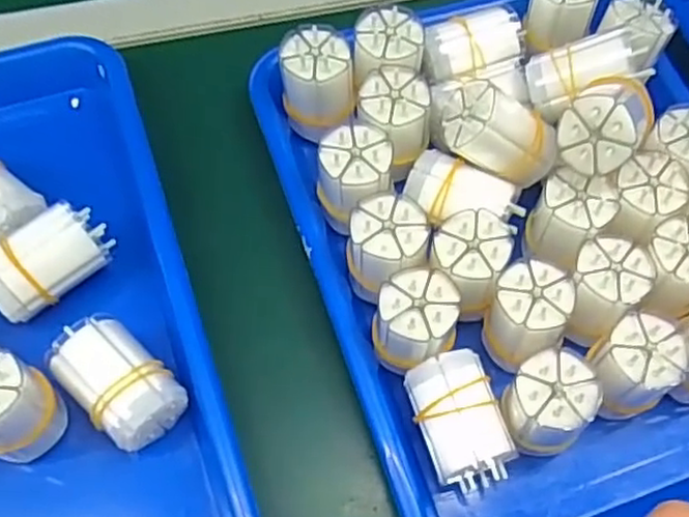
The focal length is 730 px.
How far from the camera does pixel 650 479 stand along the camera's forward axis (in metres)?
0.353

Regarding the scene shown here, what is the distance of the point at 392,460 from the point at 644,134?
0.690 ft

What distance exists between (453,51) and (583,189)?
0.410 ft

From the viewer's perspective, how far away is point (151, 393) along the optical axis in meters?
0.345

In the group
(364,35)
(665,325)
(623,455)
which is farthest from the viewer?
(364,35)

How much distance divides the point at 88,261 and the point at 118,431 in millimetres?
96

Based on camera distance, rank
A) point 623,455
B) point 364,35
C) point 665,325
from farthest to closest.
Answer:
point 364,35 > point 623,455 > point 665,325

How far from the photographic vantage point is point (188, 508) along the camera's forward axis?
36.2 cm

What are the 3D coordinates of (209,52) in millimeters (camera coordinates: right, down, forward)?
(-86, -133, 499)

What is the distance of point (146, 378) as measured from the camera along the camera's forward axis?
351mm

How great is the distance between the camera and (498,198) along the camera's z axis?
38.8cm

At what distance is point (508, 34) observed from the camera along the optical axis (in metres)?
0.443

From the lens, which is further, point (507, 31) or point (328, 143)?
point (507, 31)

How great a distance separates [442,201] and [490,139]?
0.134 feet

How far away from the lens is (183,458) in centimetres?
37.2

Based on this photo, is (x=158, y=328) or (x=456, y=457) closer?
(x=456, y=457)

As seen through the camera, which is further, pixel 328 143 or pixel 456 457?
pixel 328 143

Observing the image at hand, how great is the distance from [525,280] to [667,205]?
0.291ft

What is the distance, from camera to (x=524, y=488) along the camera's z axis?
351 mm

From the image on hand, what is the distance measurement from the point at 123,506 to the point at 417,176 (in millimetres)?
226

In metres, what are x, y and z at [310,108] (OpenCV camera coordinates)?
(-0.018, -0.083, 0.419)

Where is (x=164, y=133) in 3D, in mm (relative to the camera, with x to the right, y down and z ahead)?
(-107, -74, 461)

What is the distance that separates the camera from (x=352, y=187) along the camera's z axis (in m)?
0.378
